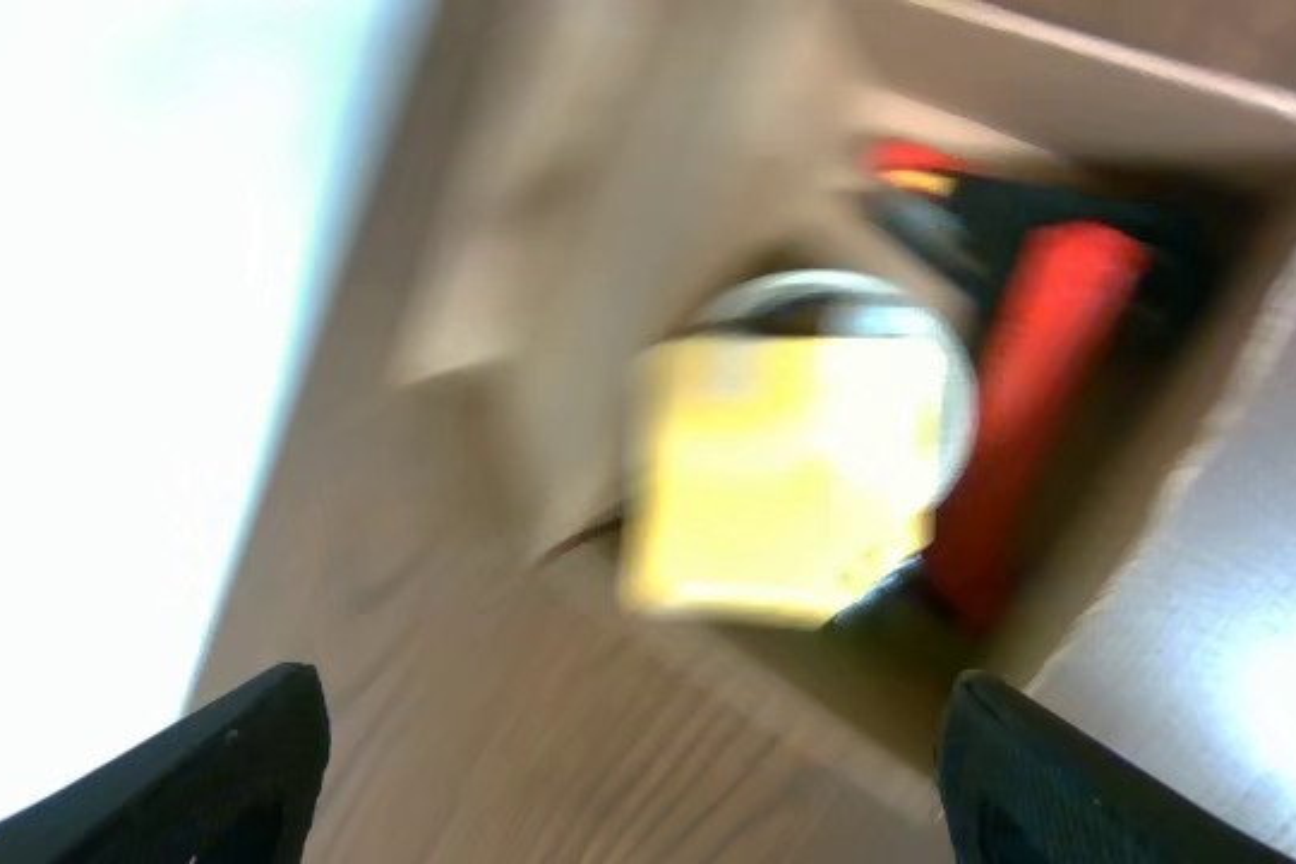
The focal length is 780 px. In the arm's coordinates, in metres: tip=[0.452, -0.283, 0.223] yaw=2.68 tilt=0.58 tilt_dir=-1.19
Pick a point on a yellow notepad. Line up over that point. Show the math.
Yellow notepad: at (790, 433)
Going straight down, the gripper lands at: (829, 527)
Gap right in the picture ≈ -0.011 m
Gap up in the picture ≈ 0.025 m
Picture right, in the arm's axes = (cos(yaw), sin(yaw)) = (cos(2.68), sin(2.68)) = (-0.895, 0.445)
Picture up, in the arm's axes = (-sin(yaw), cos(yaw)) = (-0.445, -0.895)
Move = gap right * picture right + gap up * picture up = -0.011 * (-0.895, 0.445) + 0.025 * (-0.445, -0.895) = (-0.001, -0.027) m
New position = tip + move = (0.452, -0.283) + (-0.001, -0.027) = (0.451, -0.310) m
Length of the move = sqrt((-0.001)^2 + (-0.027)^2) = 0.027 m
Already lined up (within 0.02 m)? 0.027 >= 0.02, so no
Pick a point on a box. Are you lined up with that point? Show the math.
Box: at (769, 82)
Going straight down, the gripper lands at: (829, 527)
Gap right in the picture ≈ -0.048 m
Gap up in the picture ≈ 0.156 m
Picture right, in the arm's axes = (cos(yaw), sin(yaw)) = (cos(2.68), sin(2.68)) = (-0.895, 0.445)
Picture up, in the arm's axes = (-sin(yaw), cos(yaw)) = (-0.445, -0.895)
Move = gap right * picture right + gap up * picture up = -0.048 * (-0.895, 0.445) + 0.156 * (-0.445, -0.895) = (-0.026, -0.161) m
New position = tip + move = (0.452, -0.283) + (-0.026, -0.161) = (0.426, -0.444) m
Length of the move = sqrt((-0.026)^2 + (-0.161)^2) = 0.163 m
Lined up (within 0.02 m)? 0.163 >= 0.02, so no
